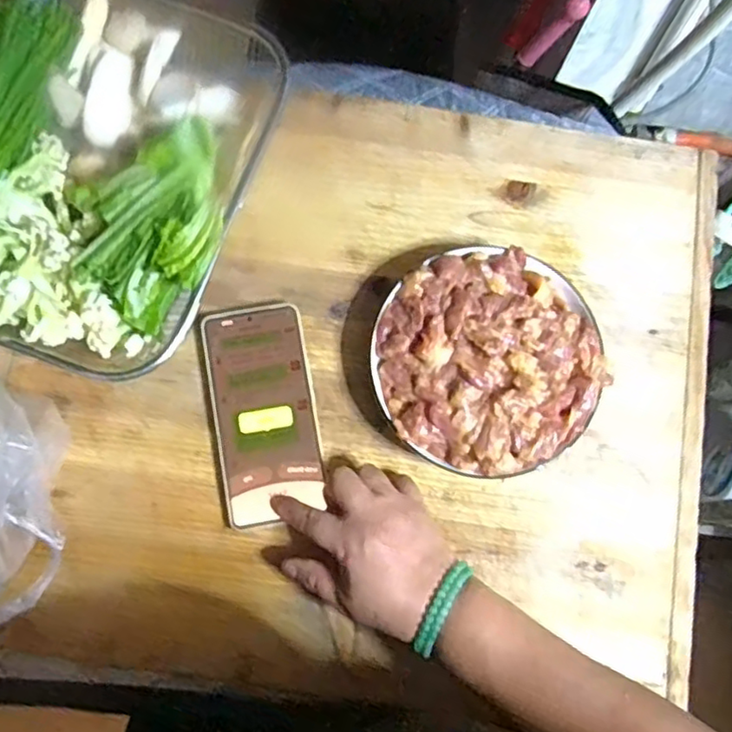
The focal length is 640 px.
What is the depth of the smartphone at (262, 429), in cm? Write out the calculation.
Opposite edges: (243, 306), (277, 521)
True size across the line of sight ≈ 16.7 cm
Size in pixels = √((277 - 243)² + (521 - 306)²) = 218 px
Depth = focal length × true size / size in pixels = 640 × 16.7 / 218 = 49.0 cm
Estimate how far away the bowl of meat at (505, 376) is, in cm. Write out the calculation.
Opposite edges: (370, 376), (612, 378)
True size across the line of sight ≈ 18.3 cm
Size in pixels = √((612 - 370)² + (378 - 376)²) = 242 px
Depth = focal length × true size / size in pixels = 640 × 18.3 / 242 = 48.4 cm
